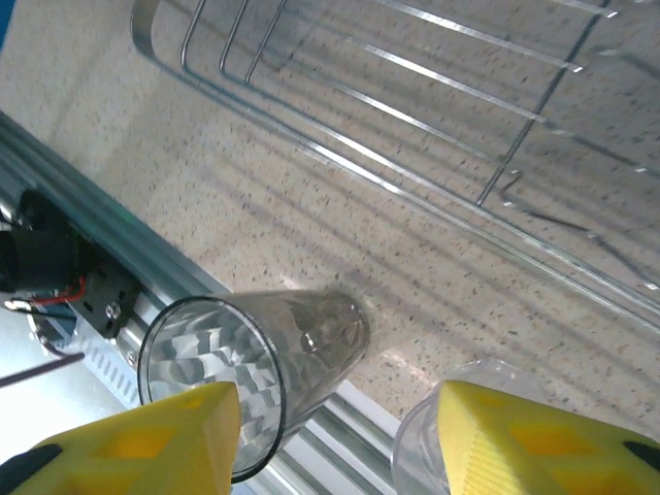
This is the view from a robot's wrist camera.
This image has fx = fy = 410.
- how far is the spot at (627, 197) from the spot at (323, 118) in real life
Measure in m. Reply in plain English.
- From the spot at (323, 118) to the spot at (627, 197) it is 0.202 m.
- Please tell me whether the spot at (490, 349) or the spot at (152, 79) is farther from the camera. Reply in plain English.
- When the spot at (490, 349) and the spot at (152, 79) are compared by camera distance, the farther is the spot at (152, 79).
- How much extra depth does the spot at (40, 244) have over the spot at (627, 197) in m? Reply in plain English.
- Seen from the camera, the spot at (40, 244) lies further off than the spot at (627, 197) by about 0.137 m.
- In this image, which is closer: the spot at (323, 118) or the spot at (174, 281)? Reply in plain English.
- Between the spot at (323, 118) and the spot at (174, 281), the lens is nearest to the spot at (323, 118).
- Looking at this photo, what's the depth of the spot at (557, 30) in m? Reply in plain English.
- The camera's distance to the spot at (557, 30) comes out to 0.238 m.
